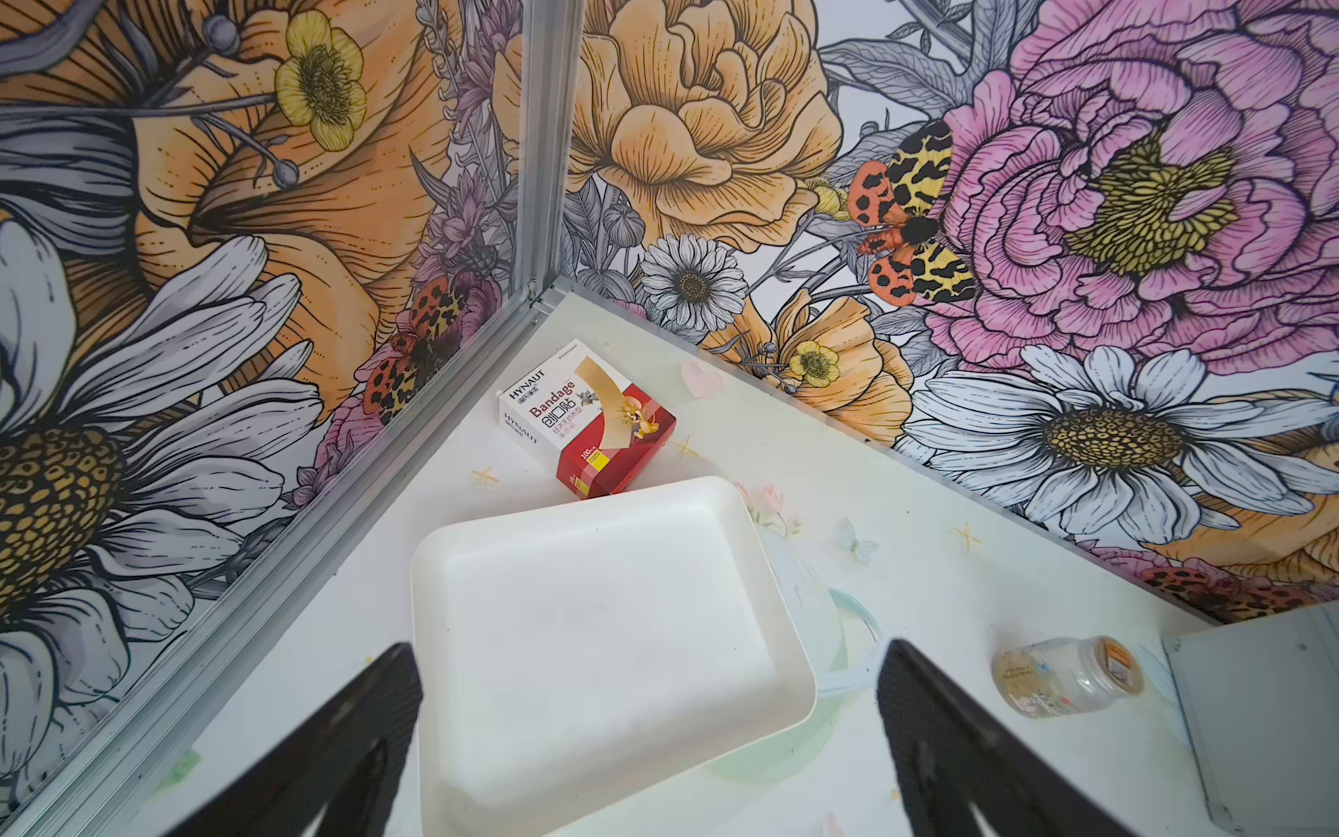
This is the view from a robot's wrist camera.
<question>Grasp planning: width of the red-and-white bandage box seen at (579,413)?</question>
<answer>Around 13.4 cm.</answer>
